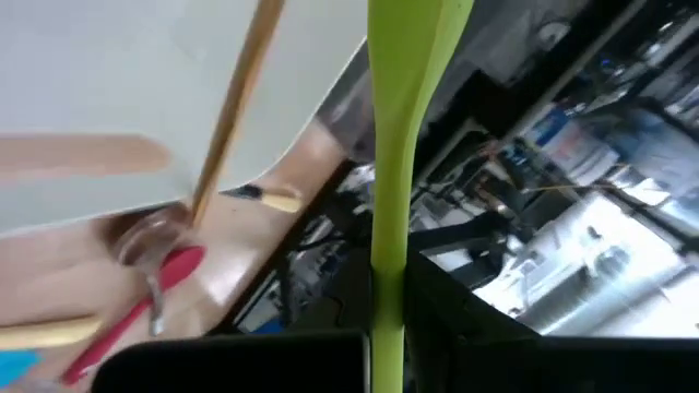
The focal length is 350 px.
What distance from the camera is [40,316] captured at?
0.242m

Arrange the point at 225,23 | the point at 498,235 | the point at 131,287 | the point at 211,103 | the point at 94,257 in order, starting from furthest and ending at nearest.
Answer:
1. the point at 498,235
2. the point at 131,287
3. the point at 94,257
4. the point at 211,103
5. the point at 225,23

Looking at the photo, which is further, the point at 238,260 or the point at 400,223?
the point at 238,260

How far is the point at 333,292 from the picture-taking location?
76mm

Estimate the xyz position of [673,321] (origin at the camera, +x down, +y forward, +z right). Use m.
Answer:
(0.957, 2.767, 2.537)

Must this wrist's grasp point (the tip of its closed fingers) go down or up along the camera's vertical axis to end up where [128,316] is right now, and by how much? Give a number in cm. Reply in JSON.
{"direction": "down", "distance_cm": 9.3}

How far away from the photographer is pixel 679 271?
8.930ft

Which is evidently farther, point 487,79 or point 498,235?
point 487,79

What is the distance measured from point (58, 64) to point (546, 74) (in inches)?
32.04

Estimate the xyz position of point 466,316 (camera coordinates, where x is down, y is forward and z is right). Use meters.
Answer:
(0.021, 0.065, 0.021)

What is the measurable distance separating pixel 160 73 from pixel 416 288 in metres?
0.164

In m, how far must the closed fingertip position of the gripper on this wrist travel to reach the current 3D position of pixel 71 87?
0.147

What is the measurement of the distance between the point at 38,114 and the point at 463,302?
177mm

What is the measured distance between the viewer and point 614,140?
776 millimetres

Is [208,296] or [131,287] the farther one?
[208,296]

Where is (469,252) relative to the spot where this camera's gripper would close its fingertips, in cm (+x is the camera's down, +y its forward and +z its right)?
(7.2, 50.7, 19.4)

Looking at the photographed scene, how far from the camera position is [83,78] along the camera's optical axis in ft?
0.478

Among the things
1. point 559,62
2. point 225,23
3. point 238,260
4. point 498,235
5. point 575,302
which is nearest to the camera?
point 225,23

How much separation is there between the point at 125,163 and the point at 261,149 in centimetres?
10.8

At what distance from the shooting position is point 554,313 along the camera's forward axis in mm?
3311

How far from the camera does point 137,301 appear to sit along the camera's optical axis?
0.330 metres

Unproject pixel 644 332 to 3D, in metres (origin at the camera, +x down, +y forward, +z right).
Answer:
(1.087, 2.879, 2.409)

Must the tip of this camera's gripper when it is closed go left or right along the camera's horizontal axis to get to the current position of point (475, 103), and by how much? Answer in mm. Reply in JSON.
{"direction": "right", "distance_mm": 259}

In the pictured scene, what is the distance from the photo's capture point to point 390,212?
0.290 ft

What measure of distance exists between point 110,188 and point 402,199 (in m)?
0.190

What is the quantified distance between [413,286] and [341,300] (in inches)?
0.73

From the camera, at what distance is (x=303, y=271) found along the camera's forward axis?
589 mm
